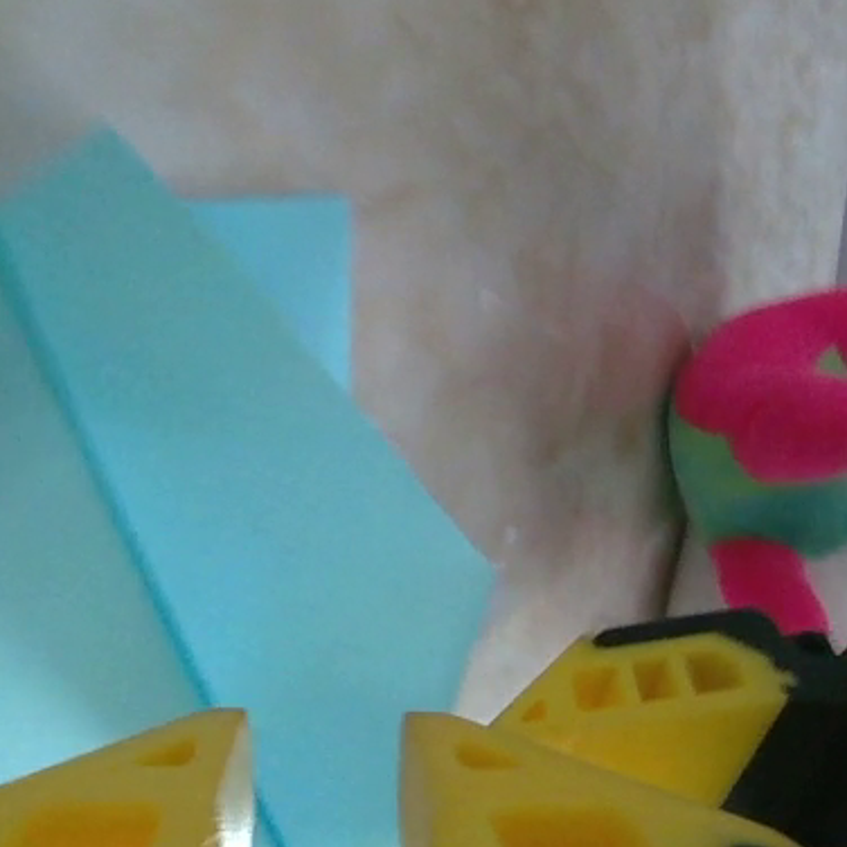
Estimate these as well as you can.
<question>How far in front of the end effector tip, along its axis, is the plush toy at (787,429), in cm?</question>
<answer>18.5</answer>
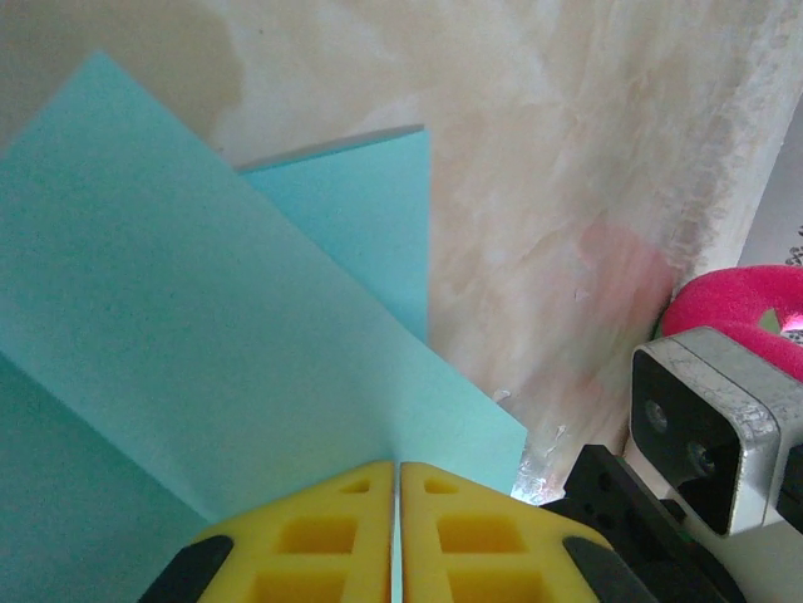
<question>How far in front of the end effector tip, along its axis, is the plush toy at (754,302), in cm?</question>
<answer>17.7</answer>
